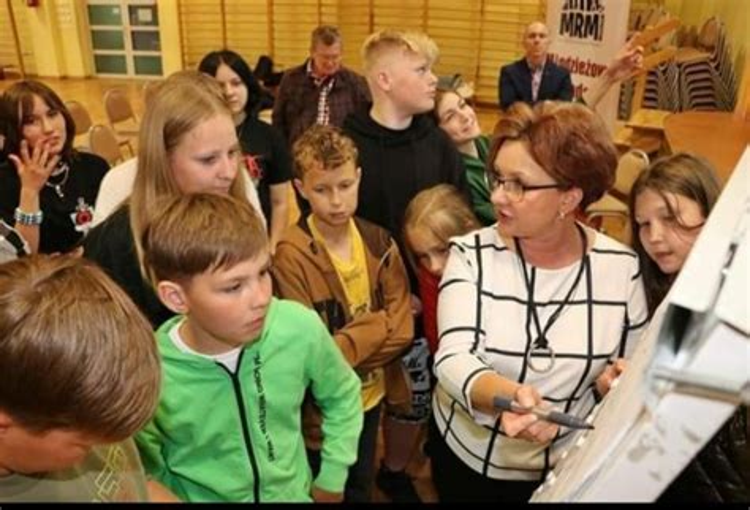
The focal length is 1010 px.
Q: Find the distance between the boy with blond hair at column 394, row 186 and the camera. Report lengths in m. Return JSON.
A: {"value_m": 2.46}
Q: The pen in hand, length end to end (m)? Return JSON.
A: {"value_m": 0.14}
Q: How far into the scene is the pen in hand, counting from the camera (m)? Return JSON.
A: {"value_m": 1.42}
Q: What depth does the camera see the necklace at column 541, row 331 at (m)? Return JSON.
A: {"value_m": 1.66}
